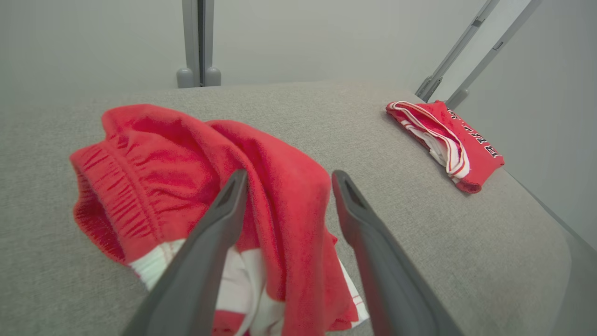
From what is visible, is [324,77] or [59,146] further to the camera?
[324,77]

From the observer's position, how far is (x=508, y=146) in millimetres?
993

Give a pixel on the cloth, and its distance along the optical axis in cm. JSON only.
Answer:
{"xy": [279, 195], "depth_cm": 10.5}

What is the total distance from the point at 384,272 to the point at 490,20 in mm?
1292

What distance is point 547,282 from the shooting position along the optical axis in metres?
0.27

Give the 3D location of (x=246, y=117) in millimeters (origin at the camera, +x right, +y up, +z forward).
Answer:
(-68, 60, 305)

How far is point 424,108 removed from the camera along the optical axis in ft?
1.34

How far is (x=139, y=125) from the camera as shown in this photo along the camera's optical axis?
0.13 m

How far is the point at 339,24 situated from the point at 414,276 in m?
0.75

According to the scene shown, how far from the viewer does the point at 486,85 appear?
1013 mm

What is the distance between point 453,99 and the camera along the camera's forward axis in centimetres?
111.2

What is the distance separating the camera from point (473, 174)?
322 millimetres

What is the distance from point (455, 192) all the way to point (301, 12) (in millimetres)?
552

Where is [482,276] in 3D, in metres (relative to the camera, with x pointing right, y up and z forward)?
(0.205, -0.127, 0.245)

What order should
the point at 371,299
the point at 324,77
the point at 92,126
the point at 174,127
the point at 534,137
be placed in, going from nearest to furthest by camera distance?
the point at 371,299 → the point at 174,127 → the point at 92,126 → the point at 324,77 → the point at 534,137

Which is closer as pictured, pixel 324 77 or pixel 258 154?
pixel 258 154

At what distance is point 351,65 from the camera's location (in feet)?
2.65

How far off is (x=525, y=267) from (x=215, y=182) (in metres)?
0.38
